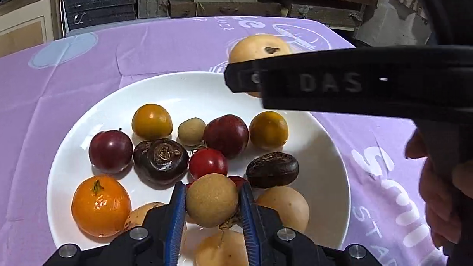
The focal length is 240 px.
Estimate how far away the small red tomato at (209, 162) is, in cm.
20.1
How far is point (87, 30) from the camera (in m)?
1.068
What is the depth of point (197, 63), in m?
0.370
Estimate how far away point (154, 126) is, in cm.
21.3
